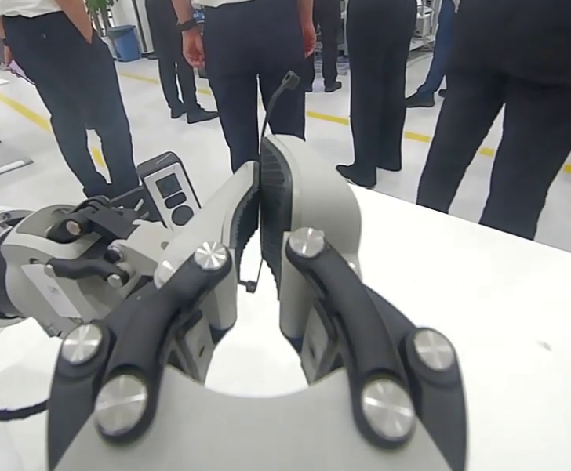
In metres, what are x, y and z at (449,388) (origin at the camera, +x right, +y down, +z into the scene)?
(0.028, 0.025, 0.070)

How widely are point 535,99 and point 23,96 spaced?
494.2 centimetres

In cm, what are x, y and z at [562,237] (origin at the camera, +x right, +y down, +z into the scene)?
(115.4, -2.1, 160.4)

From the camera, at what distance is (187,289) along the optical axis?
0.260 feet

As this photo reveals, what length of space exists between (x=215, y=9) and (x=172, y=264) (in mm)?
1165

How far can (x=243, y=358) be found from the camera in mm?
436

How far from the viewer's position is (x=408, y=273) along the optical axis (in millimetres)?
524

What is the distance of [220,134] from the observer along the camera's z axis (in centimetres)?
265.6

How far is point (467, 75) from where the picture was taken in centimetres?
93.4

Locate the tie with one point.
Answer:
[284, 83]

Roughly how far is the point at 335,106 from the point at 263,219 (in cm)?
310.4

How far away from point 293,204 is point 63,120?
1.749 meters

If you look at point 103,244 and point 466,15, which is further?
point 466,15

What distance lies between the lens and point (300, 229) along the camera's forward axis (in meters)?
0.091

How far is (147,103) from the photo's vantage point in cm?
336.5

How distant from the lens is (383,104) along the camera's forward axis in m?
1.711

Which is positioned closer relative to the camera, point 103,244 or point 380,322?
point 380,322

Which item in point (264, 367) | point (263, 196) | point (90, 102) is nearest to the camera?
point (263, 196)
